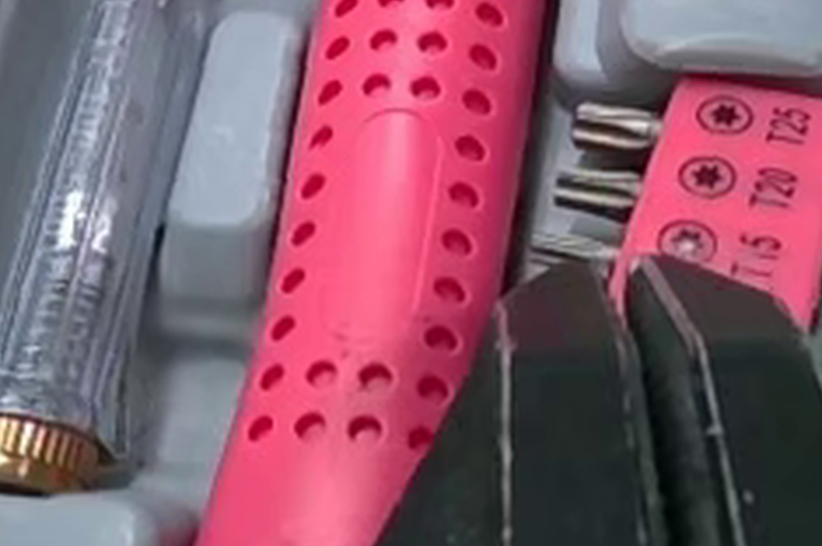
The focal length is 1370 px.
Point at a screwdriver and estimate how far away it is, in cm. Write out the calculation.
Pixel: (400, 190)
Edges: (308, 50), (530, 101)
Apparent size = √((530 - 308)² + (101 - 50)²) = 228 px
Actual size ≈ 2.1 cm
Distance = focal length · actual size / apparent size = 1370 · 2.1 / 228 = 12.6 cm
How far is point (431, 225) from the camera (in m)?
0.12
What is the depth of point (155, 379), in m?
0.13
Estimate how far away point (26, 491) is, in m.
0.11
